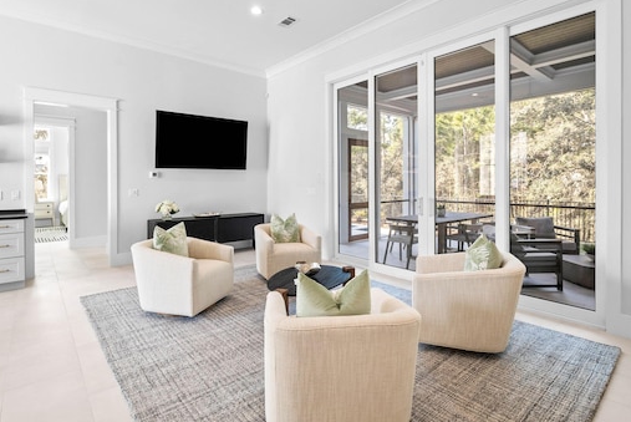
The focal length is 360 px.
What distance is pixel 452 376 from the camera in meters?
2.32

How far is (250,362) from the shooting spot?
2.51 metres

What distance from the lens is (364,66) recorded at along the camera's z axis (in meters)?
4.72

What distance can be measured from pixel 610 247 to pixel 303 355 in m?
2.79

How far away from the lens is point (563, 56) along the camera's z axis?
3.12 metres

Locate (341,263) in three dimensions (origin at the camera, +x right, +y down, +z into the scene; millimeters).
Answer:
(391, 761, 5349)

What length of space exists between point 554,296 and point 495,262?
3.86ft

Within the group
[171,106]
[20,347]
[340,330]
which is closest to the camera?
[340,330]

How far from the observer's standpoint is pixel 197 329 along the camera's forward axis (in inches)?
120

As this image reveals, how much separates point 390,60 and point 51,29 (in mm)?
4410

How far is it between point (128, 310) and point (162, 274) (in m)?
0.64

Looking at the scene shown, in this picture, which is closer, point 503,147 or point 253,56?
point 503,147

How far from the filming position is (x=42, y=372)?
94.9 inches

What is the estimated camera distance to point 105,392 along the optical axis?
2.19m

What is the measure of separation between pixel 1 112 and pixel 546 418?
6.04 metres

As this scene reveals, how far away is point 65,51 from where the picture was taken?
465 centimetres

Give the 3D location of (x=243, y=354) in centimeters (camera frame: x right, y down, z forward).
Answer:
(-52, 102, 263)

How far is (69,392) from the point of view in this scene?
219 cm

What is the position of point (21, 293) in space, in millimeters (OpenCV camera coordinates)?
(-3269, 904, 4045)

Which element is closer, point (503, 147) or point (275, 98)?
point (503, 147)

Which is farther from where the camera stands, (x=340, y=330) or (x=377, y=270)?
(x=377, y=270)

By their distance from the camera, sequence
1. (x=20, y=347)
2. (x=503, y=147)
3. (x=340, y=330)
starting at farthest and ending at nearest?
(x=503, y=147) > (x=20, y=347) > (x=340, y=330)

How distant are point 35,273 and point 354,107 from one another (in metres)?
4.88
